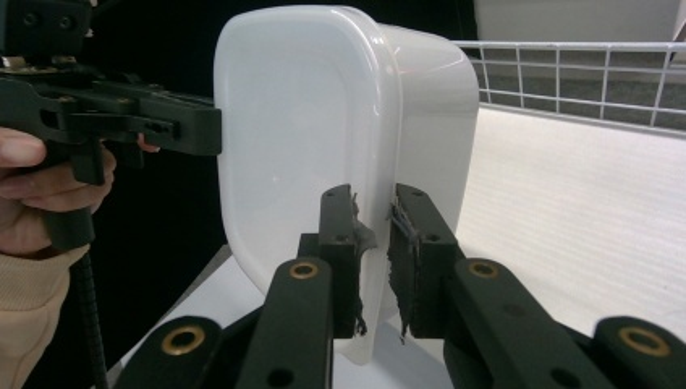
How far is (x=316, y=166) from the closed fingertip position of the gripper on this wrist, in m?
0.029

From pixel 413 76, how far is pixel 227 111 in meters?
0.106

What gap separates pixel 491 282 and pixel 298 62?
9.5cm

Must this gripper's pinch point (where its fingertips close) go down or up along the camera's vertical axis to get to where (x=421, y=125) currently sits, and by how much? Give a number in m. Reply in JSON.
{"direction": "up", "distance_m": 0.029}

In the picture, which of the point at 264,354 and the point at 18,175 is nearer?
the point at 264,354

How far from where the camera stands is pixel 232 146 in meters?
0.179

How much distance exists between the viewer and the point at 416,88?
0.106 meters

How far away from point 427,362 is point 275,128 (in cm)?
31.3

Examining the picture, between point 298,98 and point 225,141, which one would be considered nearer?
point 298,98

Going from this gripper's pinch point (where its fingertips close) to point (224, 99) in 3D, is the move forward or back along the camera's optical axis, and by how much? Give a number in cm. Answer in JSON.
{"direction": "forward", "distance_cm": 6.2}

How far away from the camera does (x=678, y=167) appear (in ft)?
0.632

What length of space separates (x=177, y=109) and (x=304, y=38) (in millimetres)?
87

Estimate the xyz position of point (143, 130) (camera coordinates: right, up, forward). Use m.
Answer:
(-0.097, 0.031, 0.171)

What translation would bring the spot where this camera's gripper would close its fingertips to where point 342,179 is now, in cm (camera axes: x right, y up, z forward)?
(-0.9, 1.1, 0.0)

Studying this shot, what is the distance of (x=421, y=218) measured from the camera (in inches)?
3.19

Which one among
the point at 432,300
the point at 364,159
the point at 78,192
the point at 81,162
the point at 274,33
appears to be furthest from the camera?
the point at 78,192

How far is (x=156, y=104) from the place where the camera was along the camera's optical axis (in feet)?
0.564

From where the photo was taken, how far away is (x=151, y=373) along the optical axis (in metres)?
0.050

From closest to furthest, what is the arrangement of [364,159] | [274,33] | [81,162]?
1. [364,159]
2. [274,33]
3. [81,162]

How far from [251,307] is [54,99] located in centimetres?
40.0

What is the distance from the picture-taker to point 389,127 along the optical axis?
0.311 feet

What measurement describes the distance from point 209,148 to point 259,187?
34 millimetres

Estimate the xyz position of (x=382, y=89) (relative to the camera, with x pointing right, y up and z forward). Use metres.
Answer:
(0.011, 0.027, 0.093)

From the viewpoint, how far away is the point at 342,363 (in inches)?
15.41

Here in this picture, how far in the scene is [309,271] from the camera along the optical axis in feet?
0.222

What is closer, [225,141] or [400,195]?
[400,195]

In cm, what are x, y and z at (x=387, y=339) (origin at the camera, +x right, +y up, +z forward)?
(5.0, -16.2, 39.1)
